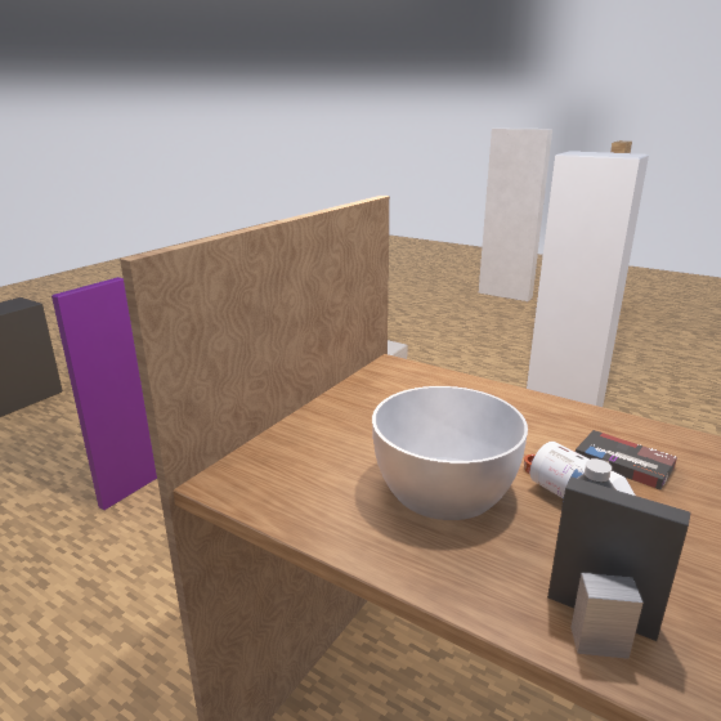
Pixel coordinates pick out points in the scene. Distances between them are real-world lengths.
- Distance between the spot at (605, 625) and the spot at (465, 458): 387 millimeters
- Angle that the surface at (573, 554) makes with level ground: 90°
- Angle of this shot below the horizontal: 24°
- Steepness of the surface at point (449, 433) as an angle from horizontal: 69°
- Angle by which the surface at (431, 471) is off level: 88°
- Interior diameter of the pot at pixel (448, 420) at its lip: 218 millimeters
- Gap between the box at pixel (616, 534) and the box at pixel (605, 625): 8 millimeters
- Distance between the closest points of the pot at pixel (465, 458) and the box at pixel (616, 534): 119 millimeters
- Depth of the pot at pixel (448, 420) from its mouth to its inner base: 116 millimeters
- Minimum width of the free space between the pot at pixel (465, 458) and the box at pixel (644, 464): 138 millimeters
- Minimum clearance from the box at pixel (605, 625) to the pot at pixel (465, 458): 179 millimeters
